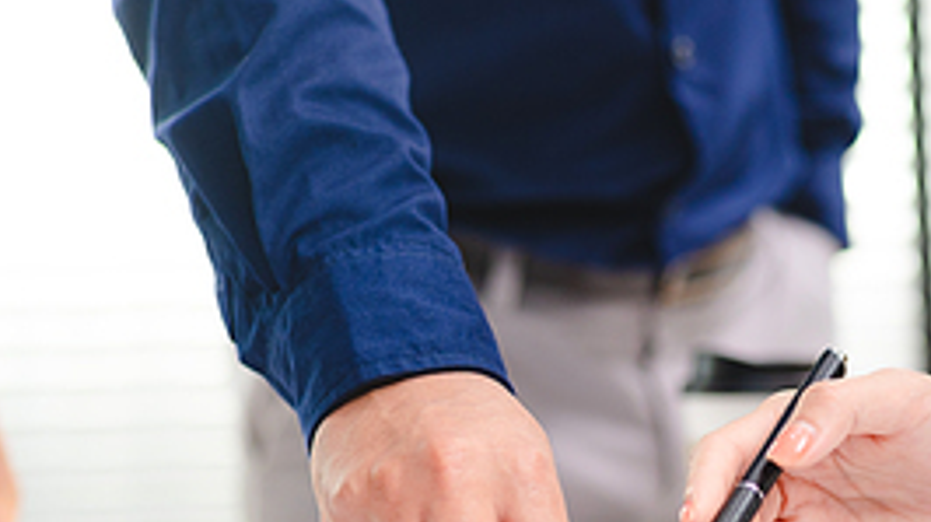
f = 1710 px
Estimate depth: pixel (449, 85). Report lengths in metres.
0.942 metres.
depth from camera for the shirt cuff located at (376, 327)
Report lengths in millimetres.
601 millimetres.
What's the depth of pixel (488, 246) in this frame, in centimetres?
96.5 centimetres.
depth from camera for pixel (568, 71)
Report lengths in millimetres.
954 millimetres.
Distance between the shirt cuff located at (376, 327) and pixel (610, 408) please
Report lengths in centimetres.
41.3 centimetres.
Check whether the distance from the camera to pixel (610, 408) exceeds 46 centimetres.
Yes.
